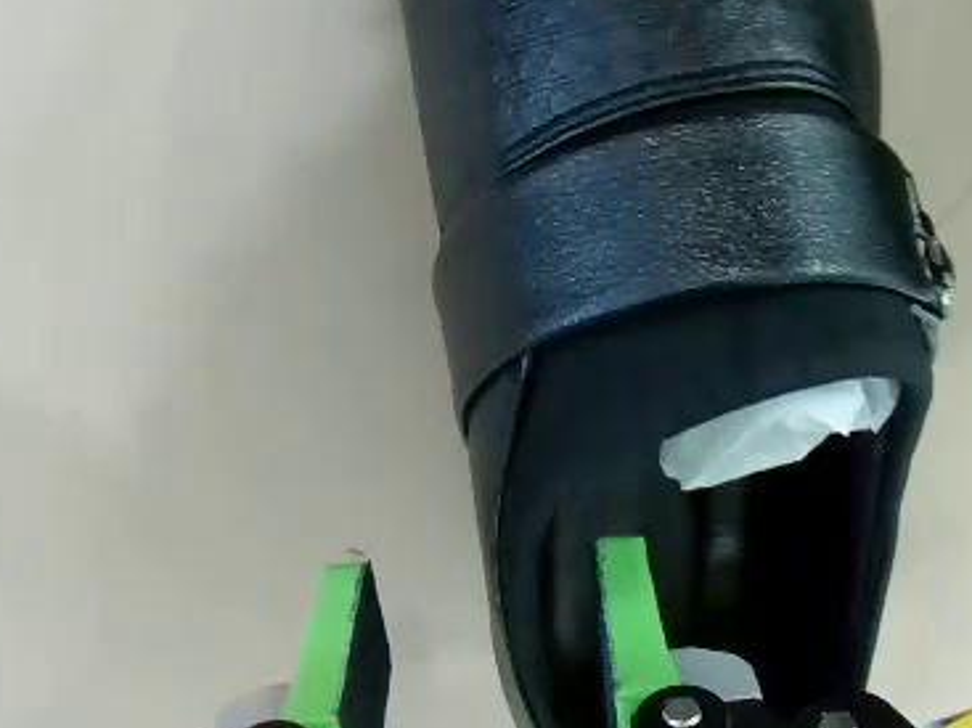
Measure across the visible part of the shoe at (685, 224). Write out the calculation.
Actual size ≈ 6.7 cm
Edges: (436, 267), (911, 186)
Size in pixels = √((911 - 436)² + (267 - 186)²) = 482 px
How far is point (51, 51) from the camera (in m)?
0.178
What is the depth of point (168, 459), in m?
0.215
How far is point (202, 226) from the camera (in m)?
0.195
